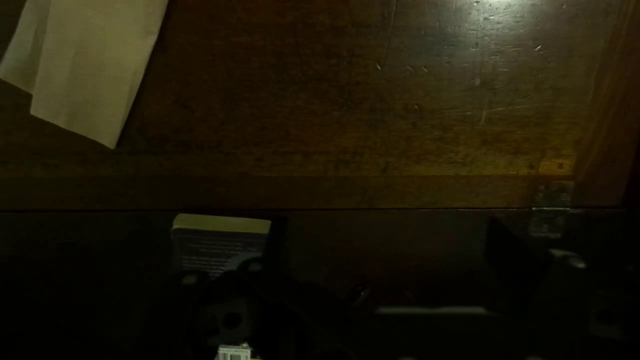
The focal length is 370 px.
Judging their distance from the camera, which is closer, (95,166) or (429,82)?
(429,82)

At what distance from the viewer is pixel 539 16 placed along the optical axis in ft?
1.078

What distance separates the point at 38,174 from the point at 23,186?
0.024 metres

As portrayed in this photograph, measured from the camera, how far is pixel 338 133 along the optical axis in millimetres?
369

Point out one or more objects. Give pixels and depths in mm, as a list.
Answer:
- small glint (361, 296): 437 mm

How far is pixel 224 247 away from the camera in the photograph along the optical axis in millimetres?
382

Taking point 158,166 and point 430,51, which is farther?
point 158,166

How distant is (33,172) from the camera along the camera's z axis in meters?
0.388

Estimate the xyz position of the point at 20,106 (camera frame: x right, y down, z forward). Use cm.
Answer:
(-29.9, -7.5, 36.3)

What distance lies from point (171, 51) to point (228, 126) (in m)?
0.085

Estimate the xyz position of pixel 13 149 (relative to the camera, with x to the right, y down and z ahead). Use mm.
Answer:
(-319, -34, 379)

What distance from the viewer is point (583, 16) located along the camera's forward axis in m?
0.328

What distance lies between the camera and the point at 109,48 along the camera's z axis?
1.126ft

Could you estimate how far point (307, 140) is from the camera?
37.2cm

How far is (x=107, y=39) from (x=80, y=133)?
3.94 inches

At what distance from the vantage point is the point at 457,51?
0.340m

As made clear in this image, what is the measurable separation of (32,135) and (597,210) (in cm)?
59.6

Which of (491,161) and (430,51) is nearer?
(430,51)
